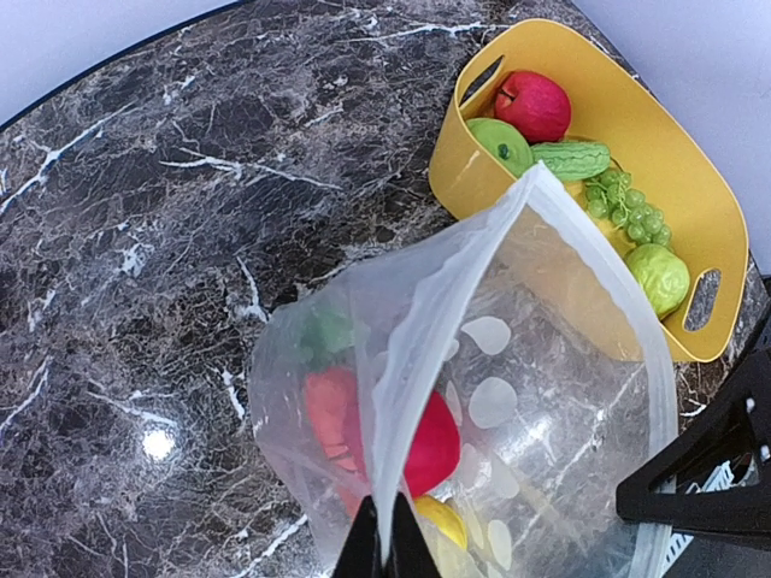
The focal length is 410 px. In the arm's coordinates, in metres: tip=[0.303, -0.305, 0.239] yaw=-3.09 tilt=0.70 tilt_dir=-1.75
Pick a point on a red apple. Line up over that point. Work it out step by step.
Red apple: pixel (531, 101)
Spot straight below the gripper: (327, 433)
Error right in the image ≈ 0.178 m
Error up in the image ≈ 0.285 m
Image right, in the arm's axes = (cos(yaw), sin(yaw)) = (cos(-3.09), sin(-3.09)) = (-0.999, -0.052)
Image up, in the arm's axes = (-sin(yaw), cos(yaw)) = (0.052, -0.999)
Move = error right × image right + error up × image up = 0.178 × (-0.999, -0.052) + 0.285 × (0.052, -0.999) = (-0.163, -0.294) m
Goal = tip + move = (0.303, -0.305) + (-0.163, -0.294) = (0.140, -0.599) m
Length of the move = √((-0.163)² + (-0.294)²) = 0.336 m
Lined up before the move (within 0.02 m)? 0.336 ≥ 0.02, so no
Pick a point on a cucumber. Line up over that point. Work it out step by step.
Cucumber: pixel (571, 159)
Spot straight below the gripper: (327, 433)
Error right in the image ≈ 0.226 m
Error up in the image ≈ 0.242 m
Image right, in the arm's axes = (cos(yaw), sin(yaw)) = (cos(-3.09), sin(-3.09)) = (-0.999, -0.052)
Image up, in the arm's axes = (-sin(yaw), cos(yaw)) = (0.052, -0.999)
Move = error right × image right + error up × image up = 0.226 × (-0.999, -0.052) + 0.242 × (0.052, -0.999) = (-0.213, -0.254) m
Goal = tip + move = (0.303, -0.305) + (-0.213, -0.254) = (0.090, -0.559) m
Length of the move = √((-0.213)² + (-0.254)²) = 0.331 m
Lined up before the move (within 0.02 m)? 0.331 ≥ 0.02, so no
